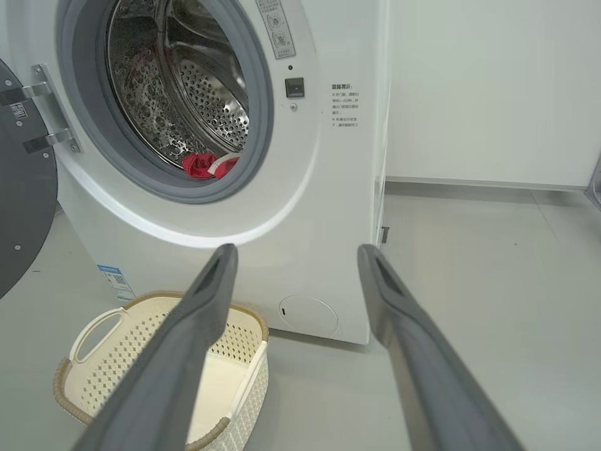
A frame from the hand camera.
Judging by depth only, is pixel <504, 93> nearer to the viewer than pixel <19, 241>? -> no
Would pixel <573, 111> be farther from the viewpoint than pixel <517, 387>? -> yes
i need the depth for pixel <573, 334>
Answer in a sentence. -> I'd say 54.0 cm.
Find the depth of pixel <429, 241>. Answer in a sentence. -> That's 81.5 cm.
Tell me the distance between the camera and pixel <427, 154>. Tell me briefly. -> 93.3 cm from the camera.
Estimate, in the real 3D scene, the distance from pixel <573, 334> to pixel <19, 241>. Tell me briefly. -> Roughly 91.1 cm in a straight line.
